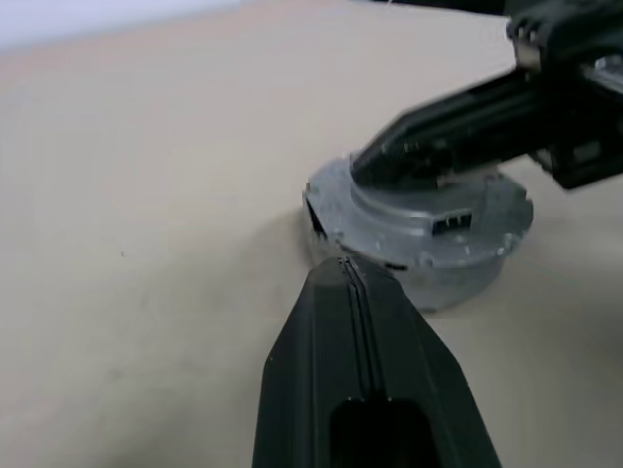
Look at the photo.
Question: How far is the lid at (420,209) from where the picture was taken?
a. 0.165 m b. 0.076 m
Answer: a. 0.165 m

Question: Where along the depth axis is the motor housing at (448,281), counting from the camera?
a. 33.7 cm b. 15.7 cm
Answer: b. 15.7 cm

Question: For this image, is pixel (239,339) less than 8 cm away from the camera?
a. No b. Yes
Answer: a. No

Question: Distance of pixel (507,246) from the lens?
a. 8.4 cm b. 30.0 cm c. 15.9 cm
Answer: c. 15.9 cm

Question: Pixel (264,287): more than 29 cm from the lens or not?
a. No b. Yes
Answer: a. No

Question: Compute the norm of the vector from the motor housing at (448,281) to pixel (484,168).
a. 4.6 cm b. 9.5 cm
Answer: a. 4.6 cm

